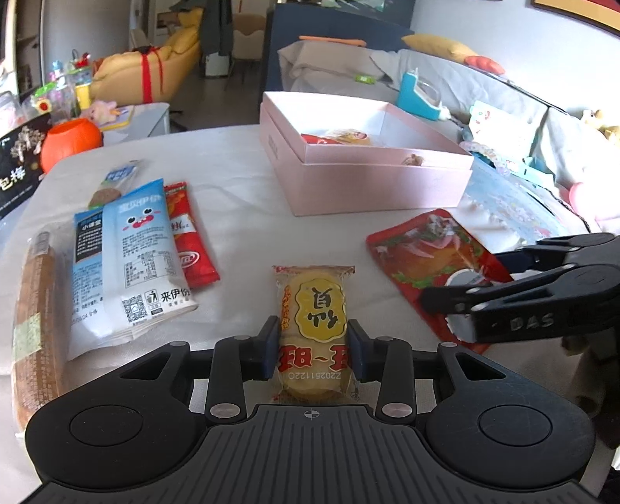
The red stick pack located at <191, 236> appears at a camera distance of 8 in.
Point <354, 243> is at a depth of 9 in.
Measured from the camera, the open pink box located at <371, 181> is 10 in away.
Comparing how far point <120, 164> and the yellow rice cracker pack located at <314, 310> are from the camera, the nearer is the yellow rice cracker pack located at <314, 310>.
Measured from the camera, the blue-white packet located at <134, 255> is 6 in away.
